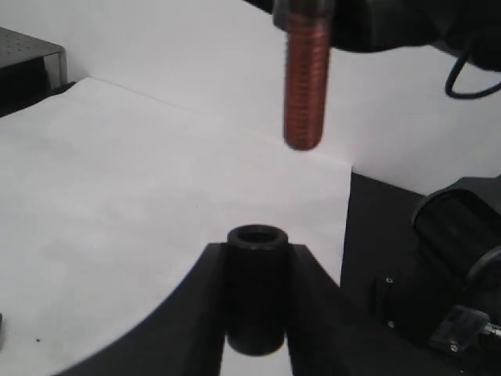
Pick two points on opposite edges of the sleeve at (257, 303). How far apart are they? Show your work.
Actual size ~ 3.7 cm
Edges: (257, 225), (257, 356)
Size in pixels = 356 - 225 = 131 px
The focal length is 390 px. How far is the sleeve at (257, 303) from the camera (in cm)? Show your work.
Distance from the camera = focal length * actual size / size in pixels = 390 * 3.7 / 131 = 11.0 cm
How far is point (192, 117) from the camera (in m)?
0.780
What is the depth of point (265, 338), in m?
0.109
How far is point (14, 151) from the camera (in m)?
0.568
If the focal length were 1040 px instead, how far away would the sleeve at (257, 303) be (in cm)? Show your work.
Distance from the camera = focal length * actual size / size in pixels = 1040 * 3.7 / 131 = 29.4 cm
